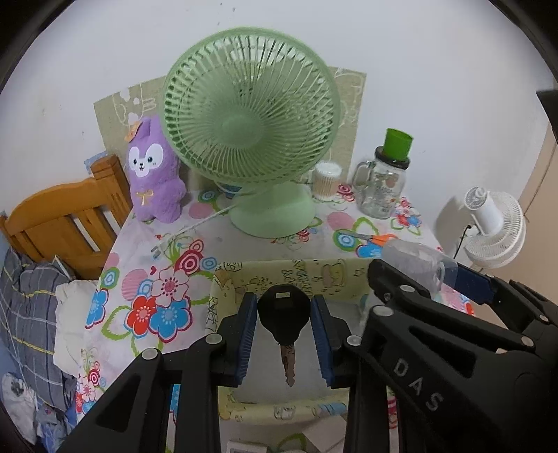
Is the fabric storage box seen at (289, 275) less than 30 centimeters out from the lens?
yes
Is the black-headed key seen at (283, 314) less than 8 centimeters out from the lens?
no
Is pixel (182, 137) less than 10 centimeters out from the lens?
no
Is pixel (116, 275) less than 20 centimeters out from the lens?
no
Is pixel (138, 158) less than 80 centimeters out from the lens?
yes
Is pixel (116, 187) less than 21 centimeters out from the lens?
no
